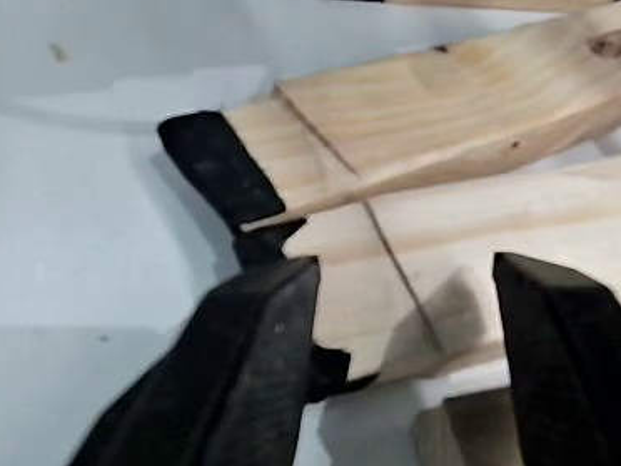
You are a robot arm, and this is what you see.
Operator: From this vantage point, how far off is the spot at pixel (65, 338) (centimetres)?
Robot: 11.7 cm
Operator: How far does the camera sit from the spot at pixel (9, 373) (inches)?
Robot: 4.4 in
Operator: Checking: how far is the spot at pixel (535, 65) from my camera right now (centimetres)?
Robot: 15.6 cm
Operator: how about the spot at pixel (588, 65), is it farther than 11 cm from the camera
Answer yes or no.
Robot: Yes
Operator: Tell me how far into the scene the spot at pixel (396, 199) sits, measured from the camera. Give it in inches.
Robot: 5.0 in
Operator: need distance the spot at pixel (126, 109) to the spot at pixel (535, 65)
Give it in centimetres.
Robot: 12.5 cm
